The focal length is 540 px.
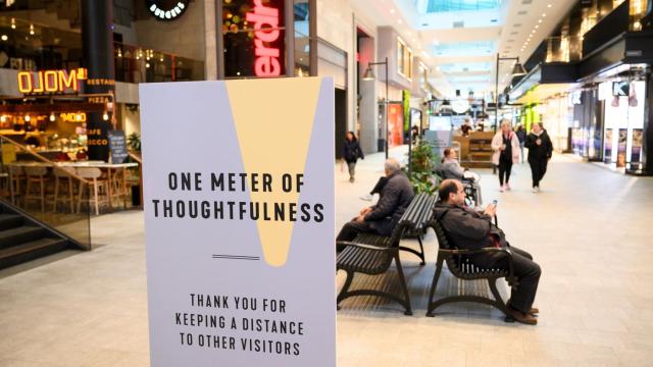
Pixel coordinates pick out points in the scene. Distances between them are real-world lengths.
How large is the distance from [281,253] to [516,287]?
3.46 metres

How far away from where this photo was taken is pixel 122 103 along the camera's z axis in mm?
16531

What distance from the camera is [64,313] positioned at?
5.04 meters

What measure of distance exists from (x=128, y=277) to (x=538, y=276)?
4.39 metres

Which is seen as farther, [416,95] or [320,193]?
[416,95]

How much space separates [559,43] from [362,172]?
1004 cm

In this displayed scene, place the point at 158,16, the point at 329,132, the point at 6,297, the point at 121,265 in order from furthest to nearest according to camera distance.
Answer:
the point at 158,16 > the point at 121,265 > the point at 6,297 > the point at 329,132

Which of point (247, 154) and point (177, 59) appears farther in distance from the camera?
point (177, 59)

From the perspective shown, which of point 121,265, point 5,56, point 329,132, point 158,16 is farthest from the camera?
point 158,16

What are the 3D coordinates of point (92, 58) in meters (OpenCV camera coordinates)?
(-5.53, -2.95, 12.71)

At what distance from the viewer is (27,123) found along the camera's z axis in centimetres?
1788

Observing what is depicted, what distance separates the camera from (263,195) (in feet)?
5.65

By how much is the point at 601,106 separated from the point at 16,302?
20.5 m

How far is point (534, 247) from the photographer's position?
23.7 ft

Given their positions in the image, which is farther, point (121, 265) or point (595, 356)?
point (121, 265)

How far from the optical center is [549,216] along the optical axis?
9500mm

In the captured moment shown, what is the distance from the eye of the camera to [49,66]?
51.3 feet

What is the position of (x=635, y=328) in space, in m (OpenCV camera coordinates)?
(2.52, 1.19, 4.39)

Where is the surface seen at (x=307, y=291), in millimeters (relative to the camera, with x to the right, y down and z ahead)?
(-61, 345, 1726)

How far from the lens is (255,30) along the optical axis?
16109 mm

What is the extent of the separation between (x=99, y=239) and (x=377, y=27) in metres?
24.3

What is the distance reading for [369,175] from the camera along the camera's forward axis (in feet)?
57.2

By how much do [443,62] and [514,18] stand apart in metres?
23.2
